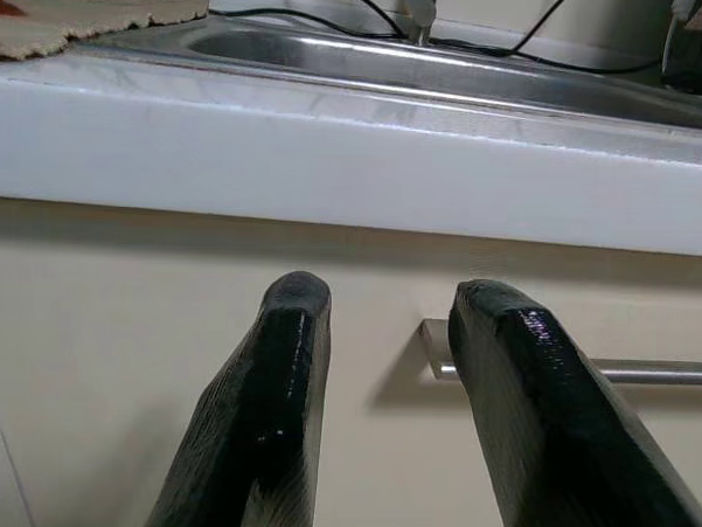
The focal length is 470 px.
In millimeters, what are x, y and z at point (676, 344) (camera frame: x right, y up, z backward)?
(155, -38, -219)

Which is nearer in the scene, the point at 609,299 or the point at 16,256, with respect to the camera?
the point at 16,256

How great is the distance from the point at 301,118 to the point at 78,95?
0.214 ft

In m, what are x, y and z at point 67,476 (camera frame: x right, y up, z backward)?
(-0.145, -0.109, -0.241)

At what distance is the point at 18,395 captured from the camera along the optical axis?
0.211m

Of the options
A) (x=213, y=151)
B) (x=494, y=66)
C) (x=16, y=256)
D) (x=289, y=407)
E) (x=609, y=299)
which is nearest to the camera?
(x=289, y=407)

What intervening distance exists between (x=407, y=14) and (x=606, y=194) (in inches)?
22.43

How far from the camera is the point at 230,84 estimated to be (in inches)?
6.46

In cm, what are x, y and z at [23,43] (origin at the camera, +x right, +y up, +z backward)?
(-11.1, 7.5, -15.9)

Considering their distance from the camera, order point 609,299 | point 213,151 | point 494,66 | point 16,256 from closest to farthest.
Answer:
1. point 213,151
2. point 16,256
3. point 609,299
4. point 494,66

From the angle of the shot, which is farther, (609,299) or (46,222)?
(609,299)

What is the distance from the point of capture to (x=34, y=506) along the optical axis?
0.251m

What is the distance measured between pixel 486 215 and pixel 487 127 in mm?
30

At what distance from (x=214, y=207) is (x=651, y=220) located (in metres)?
0.157

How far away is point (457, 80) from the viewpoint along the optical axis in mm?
607

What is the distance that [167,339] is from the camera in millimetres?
199

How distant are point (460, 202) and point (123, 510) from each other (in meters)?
0.247

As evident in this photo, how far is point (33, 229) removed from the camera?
168 mm

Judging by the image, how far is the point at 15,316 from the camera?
0.188m

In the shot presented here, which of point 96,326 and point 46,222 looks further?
point 96,326

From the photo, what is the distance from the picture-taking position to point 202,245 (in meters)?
0.176

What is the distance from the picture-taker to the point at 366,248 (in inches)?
7.16

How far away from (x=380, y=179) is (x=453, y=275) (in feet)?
0.193
